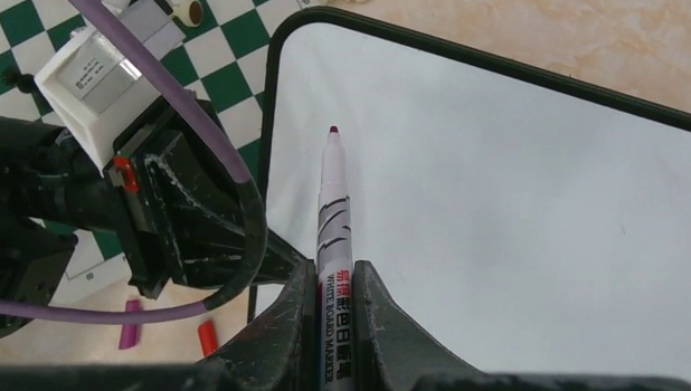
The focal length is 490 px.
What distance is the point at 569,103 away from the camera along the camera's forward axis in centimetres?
17.9

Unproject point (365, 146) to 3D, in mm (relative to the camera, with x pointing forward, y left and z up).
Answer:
(214, -9, 21)

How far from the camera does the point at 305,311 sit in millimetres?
99

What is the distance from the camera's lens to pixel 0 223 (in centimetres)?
25.1

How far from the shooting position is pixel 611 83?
416 millimetres

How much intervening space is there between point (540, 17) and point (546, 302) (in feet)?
0.919

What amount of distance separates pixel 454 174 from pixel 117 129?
155 millimetres

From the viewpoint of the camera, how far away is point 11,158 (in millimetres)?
253

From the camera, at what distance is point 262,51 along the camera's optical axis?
43.9cm

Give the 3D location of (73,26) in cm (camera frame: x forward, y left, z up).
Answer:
(45.2, 25.3, 15.8)

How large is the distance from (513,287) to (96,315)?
22.0cm

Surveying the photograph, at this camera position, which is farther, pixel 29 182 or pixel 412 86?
pixel 29 182

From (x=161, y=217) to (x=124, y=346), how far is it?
0.748 ft

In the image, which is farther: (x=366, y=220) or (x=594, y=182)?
(x=366, y=220)

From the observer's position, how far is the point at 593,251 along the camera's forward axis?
228 millimetres

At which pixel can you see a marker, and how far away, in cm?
[331,211], 14.4 cm

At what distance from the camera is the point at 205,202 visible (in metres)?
0.249

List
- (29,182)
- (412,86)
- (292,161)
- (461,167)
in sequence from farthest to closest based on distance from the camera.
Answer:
(29,182)
(292,161)
(461,167)
(412,86)
